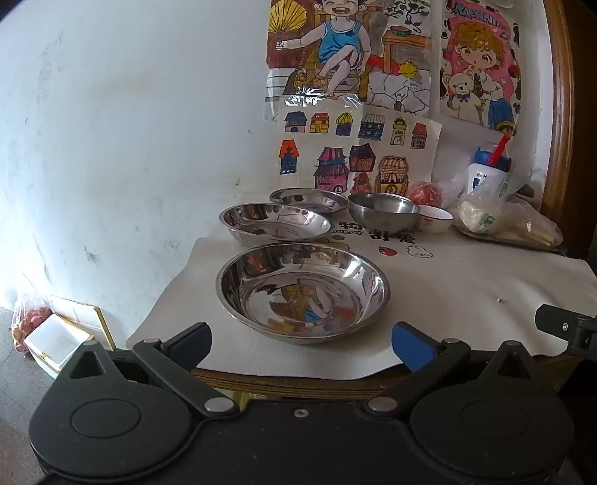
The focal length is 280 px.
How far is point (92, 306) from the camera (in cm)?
82.7
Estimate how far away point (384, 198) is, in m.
0.483
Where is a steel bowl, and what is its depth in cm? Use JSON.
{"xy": [293, 292], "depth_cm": 28.4}
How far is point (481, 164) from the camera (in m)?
0.507
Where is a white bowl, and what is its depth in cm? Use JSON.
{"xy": [436, 221], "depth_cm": 44.1}
